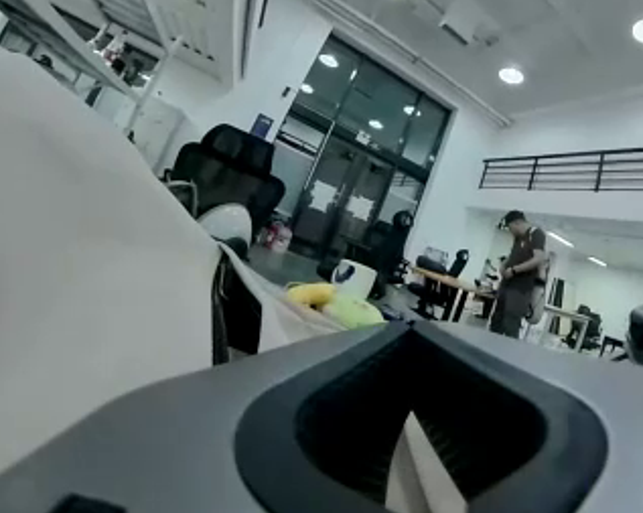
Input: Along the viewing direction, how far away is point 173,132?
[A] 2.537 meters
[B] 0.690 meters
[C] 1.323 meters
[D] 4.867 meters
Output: D
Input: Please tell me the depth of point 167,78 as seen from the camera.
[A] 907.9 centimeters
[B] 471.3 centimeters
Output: B
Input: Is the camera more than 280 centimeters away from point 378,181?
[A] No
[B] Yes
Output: B
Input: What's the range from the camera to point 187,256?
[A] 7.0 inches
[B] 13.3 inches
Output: A
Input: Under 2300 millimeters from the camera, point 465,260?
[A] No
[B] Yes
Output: A
